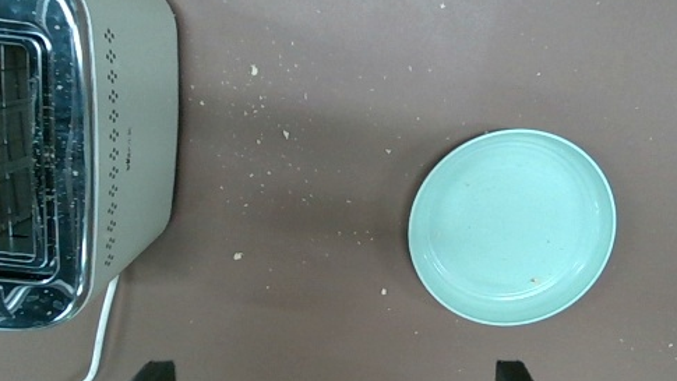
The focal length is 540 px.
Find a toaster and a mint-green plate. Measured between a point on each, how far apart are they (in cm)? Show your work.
Toaster: at (52, 49), depth ≈ 31.4 cm
Mint-green plate: at (511, 235), depth ≈ 53.2 cm
Difference across the image ≈ 35.1 cm
Depth difference = 53.2 − 31.4 = 21.8 cm
Straight-line distance = √(difference across the image² + depth difference²) = √(35.1² + 21.8²) = 41.3 cm
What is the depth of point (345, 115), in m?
0.51
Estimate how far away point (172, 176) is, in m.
0.50
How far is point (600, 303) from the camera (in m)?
0.56
